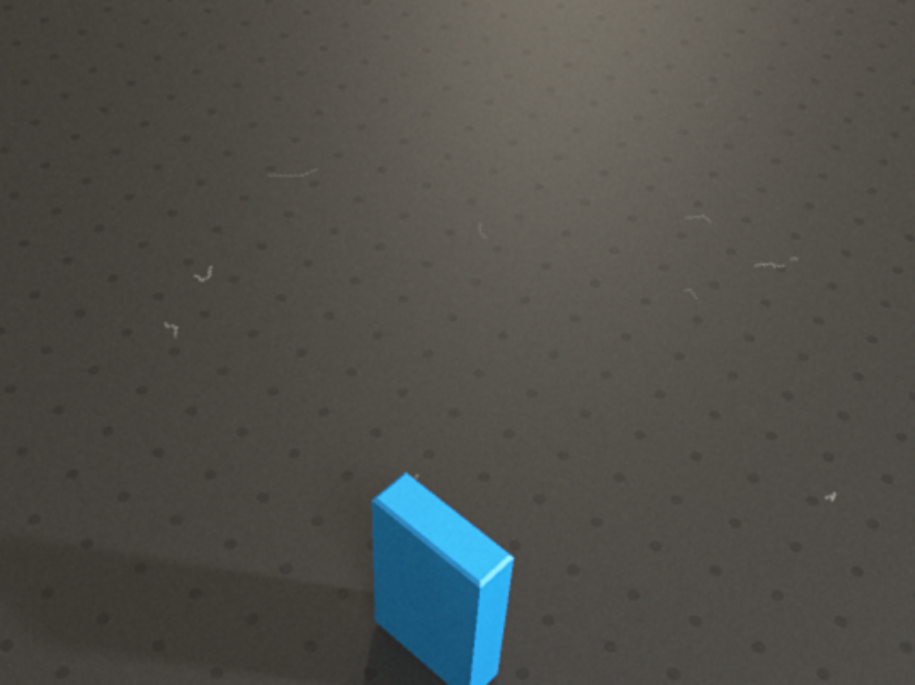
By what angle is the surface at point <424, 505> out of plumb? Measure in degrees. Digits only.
89
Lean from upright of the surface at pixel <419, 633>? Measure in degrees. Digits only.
0
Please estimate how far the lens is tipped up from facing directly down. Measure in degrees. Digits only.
42
